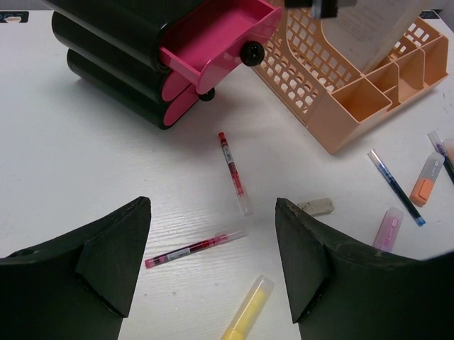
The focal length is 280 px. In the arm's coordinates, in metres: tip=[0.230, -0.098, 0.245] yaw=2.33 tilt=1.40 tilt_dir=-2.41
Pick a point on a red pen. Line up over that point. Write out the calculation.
Red pen: at (242, 194)
Going straight down, the gripper lands at: (189, 275)
Gap right in the image: about 0.071 m
Gap up in the image: about 0.117 m
Image right, in the arm's axes = (cos(yaw), sin(yaw)) = (cos(2.33), sin(2.33)) = (-0.688, 0.725)
Image up, in the arm's axes = (-sin(yaw), cos(yaw)) = (-0.725, -0.688)
Move = gap right * image right + gap up * image up = 0.071 * (-0.688, 0.725) + 0.117 * (-0.725, -0.688) = (-0.134, -0.029) m
Target = tip + move = (0.230, -0.098) + (-0.134, -0.029) = (0.096, -0.127) m
Distance to move = sqrt((-0.134)^2 + (-0.029)^2) = 0.137 m
Already lined up (within 0.02 m)? 0.137 >= 0.02, so no
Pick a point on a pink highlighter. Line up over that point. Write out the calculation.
Pink highlighter: at (393, 219)
Going straight down, the gripper lands at: (189, 275)
Gap right in the image: about 0.299 m
Gap up in the image: about 0.086 m
Image right, in the arm's axes = (cos(yaw), sin(yaw)) = (cos(2.33), sin(2.33)) = (-0.688, 0.725)
Image up, in the arm's axes = (-sin(yaw), cos(yaw)) = (-0.725, -0.688)
Move = gap right * image right + gap up * image up = 0.299 * (-0.688, 0.725) + 0.086 * (-0.725, -0.688) = (-0.268, 0.158) m
Target = tip + move = (0.230, -0.098) + (-0.268, 0.158) = (-0.038, 0.060) m
Distance to move = sqrt((-0.268)^2 + 0.158^2) = 0.311 m
Already lined up (within 0.02 m)? 0.311 >= 0.02, so no
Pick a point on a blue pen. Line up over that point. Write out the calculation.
Blue pen: at (380, 166)
Going straight down, the gripper lands at: (189, 275)
Gap right in the image: about 0.313 m
Gap up in the image: about 0.184 m
Image right, in the arm's axes = (cos(yaw), sin(yaw)) = (cos(2.33), sin(2.33)) = (-0.688, 0.725)
Image up, in the arm's axes = (-sin(yaw), cos(yaw)) = (-0.725, -0.688)
Move = gap right * image right + gap up * image up = 0.313 * (-0.688, 0.725) + 0.184 * (-0.725, -0.688) = (-0.349, 0.100) m
Target = tip + move = (0.230, -0.098) + (-0.349, 0.100) = (-0.119, 0.002) m
Distance to move = sqrt((-0.349)^2 + 0.100^2) = 0.363 m
Already lined up (within 0.02 m)? 0.363 >= 0.02, so no
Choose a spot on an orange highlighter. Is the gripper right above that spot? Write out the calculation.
Orange highlighter: at (423, 188)
Going straight down, the gripper lands at: (189, 275)
Gap right in the image: about 0.368 m
Gap up in the image: about 0.140 m
Image right, in the arm's axes = (cos(yaw), sin(yaw)) = (cos(2.33), sin(2.33)) = (-0.688, 0.725)
Image up, in the arm's axes = (-sin(yaw), cos(yaw)) = (-0.725, -0.688)
Move = gap right * image right + gap up * image up = 0.368 * (-0.688, 0.725) + 0.140 * (-0.725, -0.688) = (-0.355, 0.170) m
Target = tip + move = (0.230, -0.098) + (-0.355, 0.170) = (-0.125, 0.072) m
Distance to move = sqrt((-0.355)^2 + 0.170^2) = 0.394 m
Lined up (within 0.02 m)? 0.394 >= 0.02, so no
